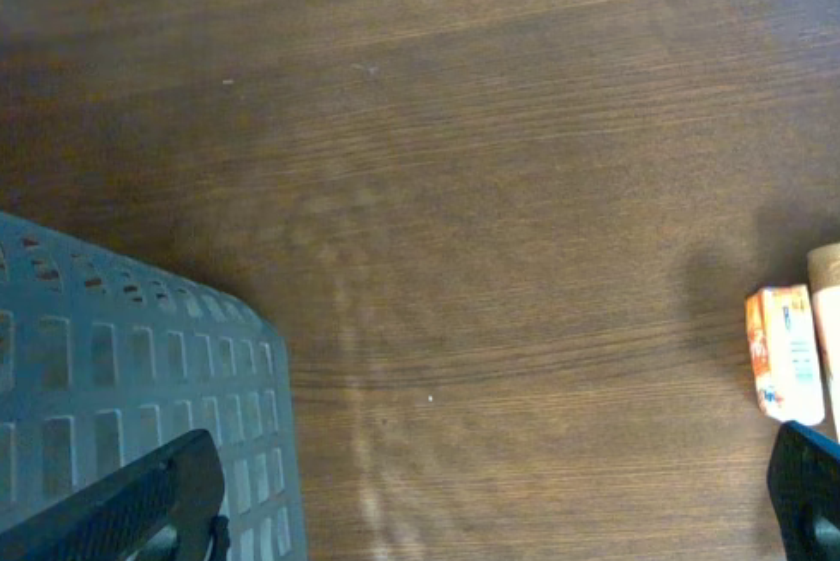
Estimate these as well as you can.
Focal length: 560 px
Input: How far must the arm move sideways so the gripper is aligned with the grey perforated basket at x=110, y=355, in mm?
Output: left by 158
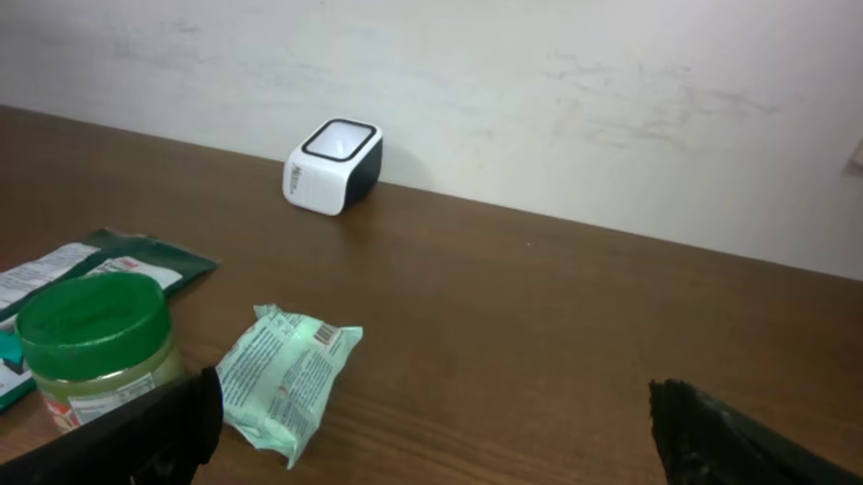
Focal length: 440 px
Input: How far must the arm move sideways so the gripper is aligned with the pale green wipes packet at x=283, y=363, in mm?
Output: left by 92
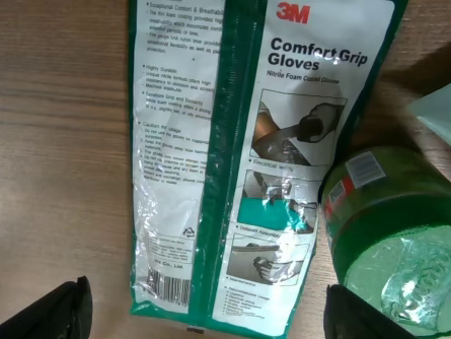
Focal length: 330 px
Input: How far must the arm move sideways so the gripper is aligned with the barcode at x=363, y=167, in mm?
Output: right by 85
